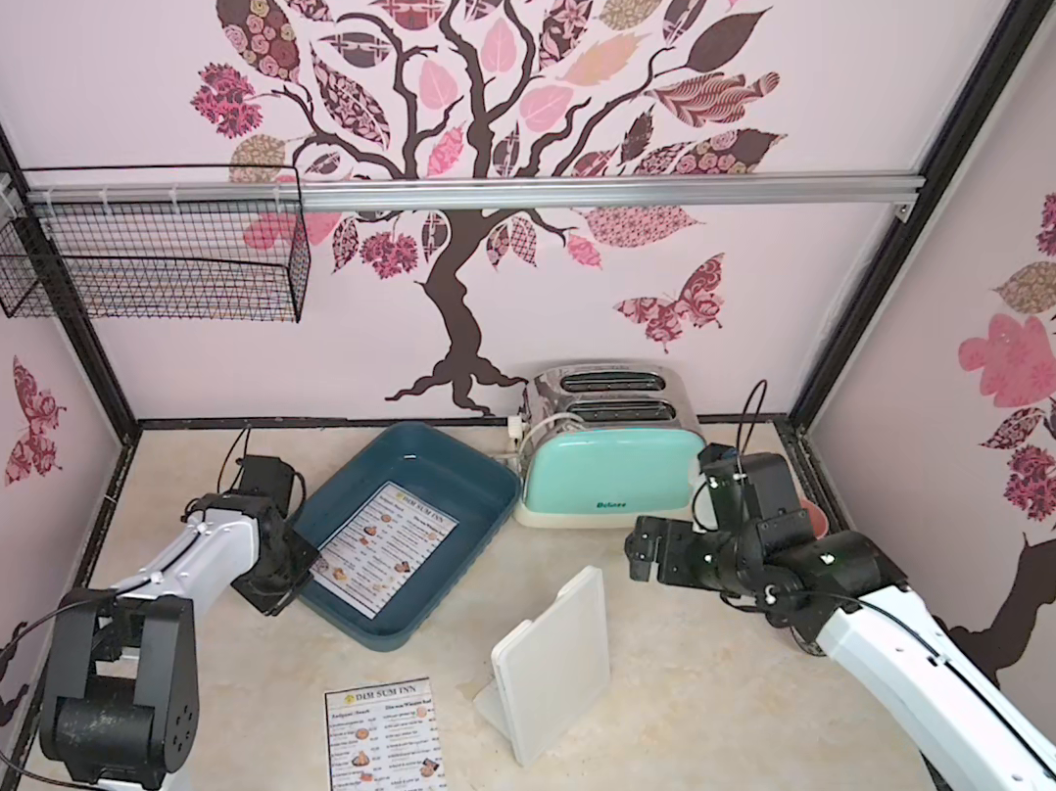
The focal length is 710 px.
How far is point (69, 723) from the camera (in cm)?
49.5
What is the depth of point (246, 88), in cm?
85.8
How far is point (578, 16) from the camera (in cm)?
80.7
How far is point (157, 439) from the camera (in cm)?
123.1
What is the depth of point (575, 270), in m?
1.071
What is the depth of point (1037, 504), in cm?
80.2
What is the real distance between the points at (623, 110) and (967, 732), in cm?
77.2
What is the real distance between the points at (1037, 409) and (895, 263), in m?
0.317
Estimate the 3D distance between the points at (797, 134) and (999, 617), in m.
0.656
